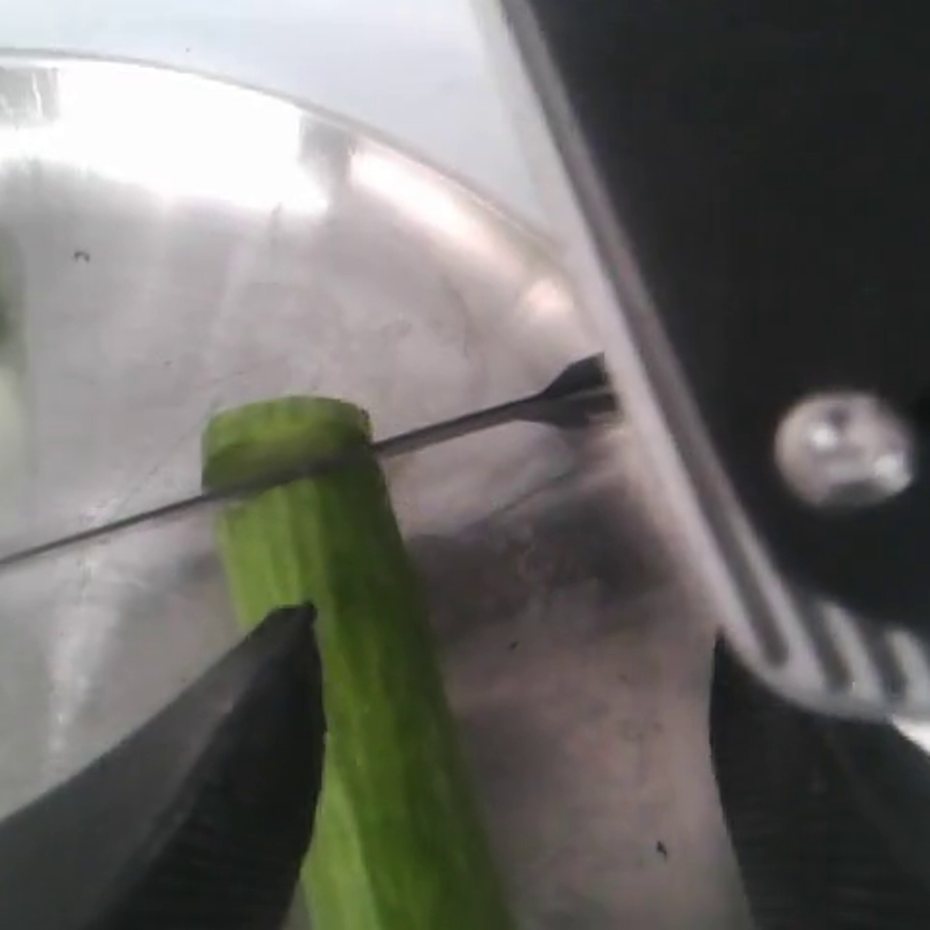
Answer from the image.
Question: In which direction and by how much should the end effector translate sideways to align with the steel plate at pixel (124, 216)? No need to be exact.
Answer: 8 cm left

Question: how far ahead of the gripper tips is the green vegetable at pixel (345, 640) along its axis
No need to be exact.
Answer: 1 cm

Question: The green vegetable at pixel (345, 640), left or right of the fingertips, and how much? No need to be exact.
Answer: 2 cm left

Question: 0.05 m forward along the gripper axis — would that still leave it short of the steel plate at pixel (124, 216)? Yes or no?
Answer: yes

